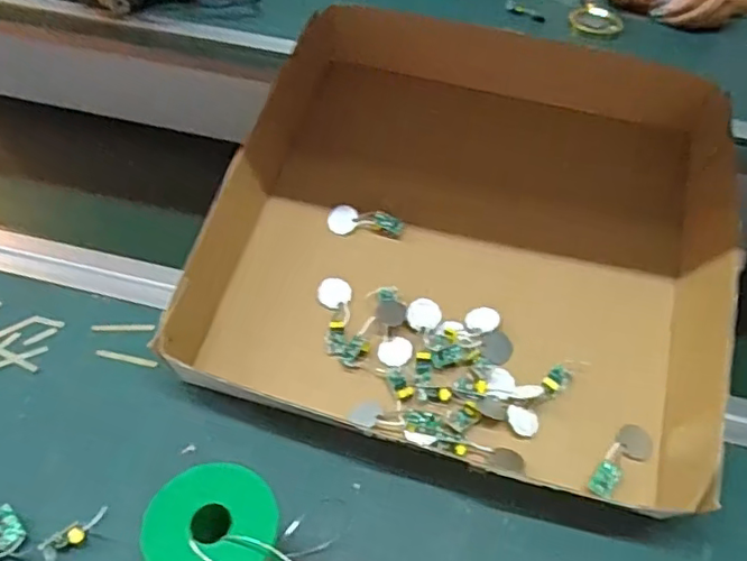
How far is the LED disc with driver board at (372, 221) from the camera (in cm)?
54.8
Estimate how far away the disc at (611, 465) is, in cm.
44.3
